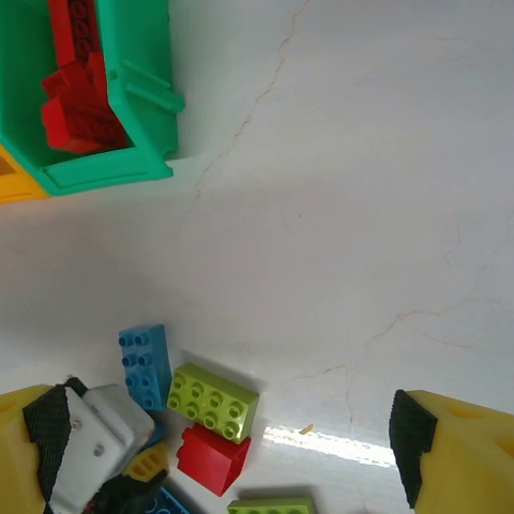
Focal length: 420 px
Q1. From what you can see on screen, is the red lego located at column 210, row 459 up or down from the green container located at column 134, row 26?
A1. down

Q2. Horizontally, is the green container located at column 134, row 26 on the left of the gripper? Answer yes or no.
A2. Yes

Q3. Would a person carrying the green container located at column 134, row 26 over to the lime green brick located at column 222, row 406 have to move it toward the right or the left side of the photo?
A3. right

Q4. From the camera's view, does the gripper sit left or right of the red lego located at column 210, row 459?
A4. right

Q5. To be placed on the lime green brick located at column 222, row 406, does the green container located at column 134, row 26 have to go down or up in the frame?
A5. down

